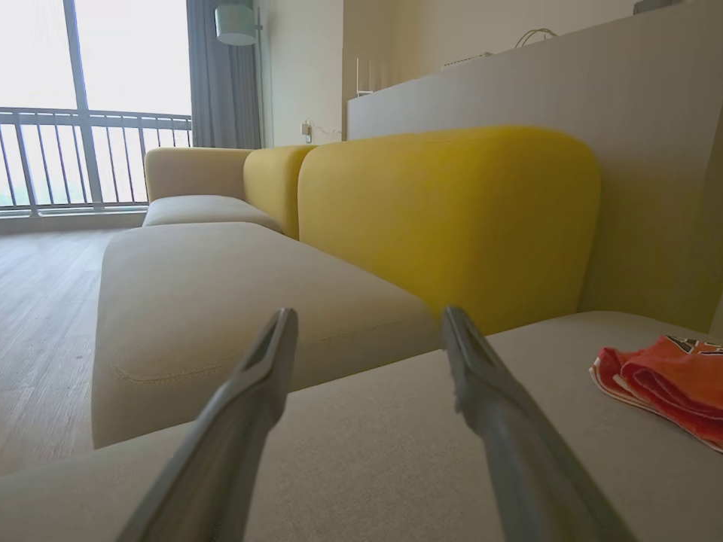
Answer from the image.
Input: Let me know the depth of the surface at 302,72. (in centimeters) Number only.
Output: 199.6
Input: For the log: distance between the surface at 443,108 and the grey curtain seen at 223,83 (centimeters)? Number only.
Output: 236.9
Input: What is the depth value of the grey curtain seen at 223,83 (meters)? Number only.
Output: 2.804
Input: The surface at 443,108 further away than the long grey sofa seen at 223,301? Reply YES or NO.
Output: YES
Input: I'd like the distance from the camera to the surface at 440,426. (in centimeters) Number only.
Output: 31.8
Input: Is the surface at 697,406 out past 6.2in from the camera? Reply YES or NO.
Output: YES
